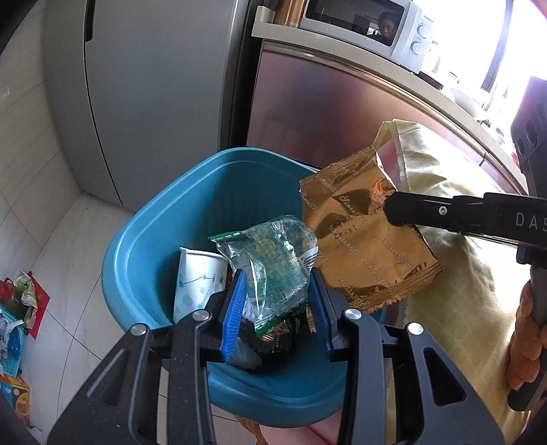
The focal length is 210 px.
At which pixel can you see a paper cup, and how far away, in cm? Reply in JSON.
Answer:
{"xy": [196, 283], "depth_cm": 17.6}

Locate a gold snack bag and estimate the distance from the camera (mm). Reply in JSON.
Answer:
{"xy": [364, 238], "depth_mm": 118}

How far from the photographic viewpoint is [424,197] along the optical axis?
0.093 metres

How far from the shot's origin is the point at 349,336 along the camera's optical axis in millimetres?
66

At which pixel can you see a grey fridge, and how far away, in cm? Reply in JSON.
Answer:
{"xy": [151, 82], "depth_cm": 38.2}

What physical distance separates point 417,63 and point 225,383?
83.8cm

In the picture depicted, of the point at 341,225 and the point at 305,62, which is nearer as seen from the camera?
the point at 341,225

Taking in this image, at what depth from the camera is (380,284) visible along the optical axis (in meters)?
0.112

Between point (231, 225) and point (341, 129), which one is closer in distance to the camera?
point (231, 225)

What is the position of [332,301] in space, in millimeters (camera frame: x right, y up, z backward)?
(25, -34, -84)

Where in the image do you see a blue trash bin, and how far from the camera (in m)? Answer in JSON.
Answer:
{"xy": [141, 245], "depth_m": 0.139}

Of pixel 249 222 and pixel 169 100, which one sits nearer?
pixel 249 222

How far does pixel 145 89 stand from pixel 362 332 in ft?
2.032

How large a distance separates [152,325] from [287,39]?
533 millimetres

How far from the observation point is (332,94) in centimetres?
42.8

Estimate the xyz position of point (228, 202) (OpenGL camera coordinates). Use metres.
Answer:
(-0.049, 0.021, -0.229)

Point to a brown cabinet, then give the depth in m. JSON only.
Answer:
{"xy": [325, 110], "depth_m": 0.465}

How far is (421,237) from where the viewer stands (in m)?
0.103

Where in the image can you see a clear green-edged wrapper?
(274, 259)

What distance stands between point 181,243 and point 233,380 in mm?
136

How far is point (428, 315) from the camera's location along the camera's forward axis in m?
0.091

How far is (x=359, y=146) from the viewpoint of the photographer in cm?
51.5

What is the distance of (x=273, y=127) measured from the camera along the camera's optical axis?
0.536m
